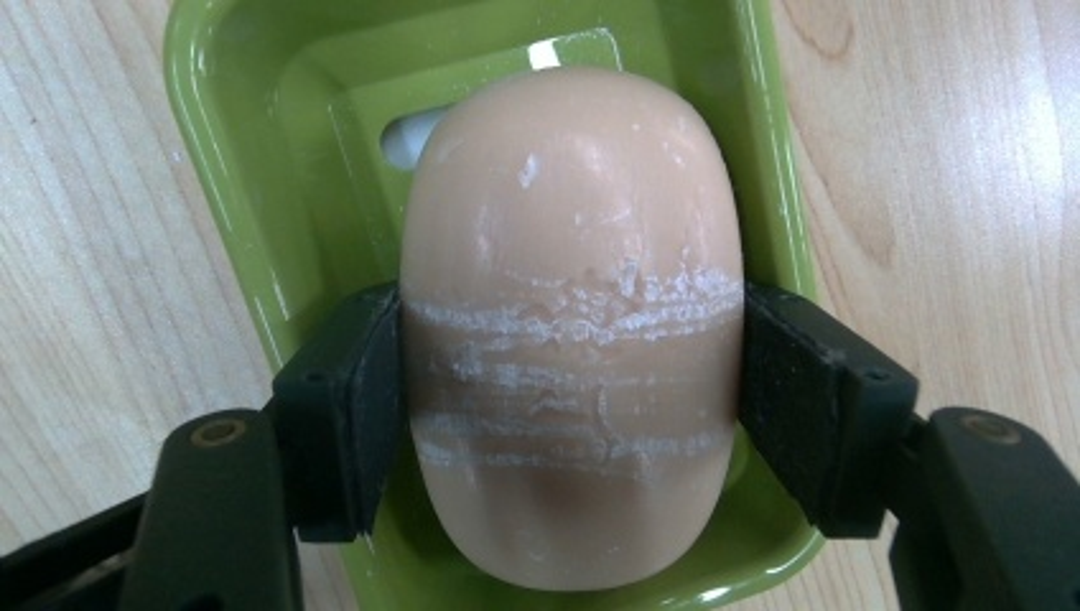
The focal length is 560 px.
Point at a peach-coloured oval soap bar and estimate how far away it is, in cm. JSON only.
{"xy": [571, 258], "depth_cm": 7.0}
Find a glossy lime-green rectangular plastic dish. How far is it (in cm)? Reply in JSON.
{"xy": [294, 75], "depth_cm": 10.0}
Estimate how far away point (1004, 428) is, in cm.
6.6
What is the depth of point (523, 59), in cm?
11.1
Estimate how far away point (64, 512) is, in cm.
12.1
